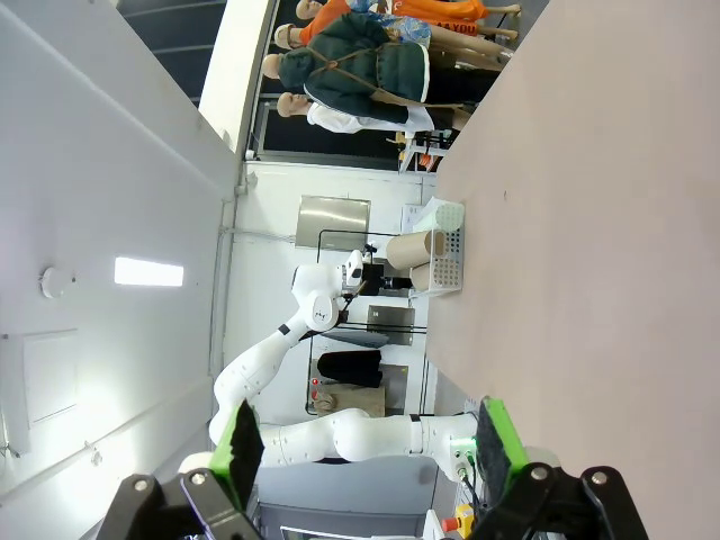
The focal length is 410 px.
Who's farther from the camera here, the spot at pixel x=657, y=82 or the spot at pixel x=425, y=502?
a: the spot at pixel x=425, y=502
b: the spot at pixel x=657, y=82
a
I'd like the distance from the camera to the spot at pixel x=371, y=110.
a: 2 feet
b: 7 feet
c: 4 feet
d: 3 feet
b
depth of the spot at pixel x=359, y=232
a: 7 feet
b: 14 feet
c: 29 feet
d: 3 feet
b
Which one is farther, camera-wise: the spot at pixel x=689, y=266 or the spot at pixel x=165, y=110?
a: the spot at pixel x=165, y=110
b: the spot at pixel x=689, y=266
a
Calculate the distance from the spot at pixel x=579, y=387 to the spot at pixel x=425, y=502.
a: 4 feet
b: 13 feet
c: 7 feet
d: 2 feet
b
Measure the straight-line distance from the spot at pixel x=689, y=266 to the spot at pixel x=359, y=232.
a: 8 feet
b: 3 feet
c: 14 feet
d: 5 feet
c
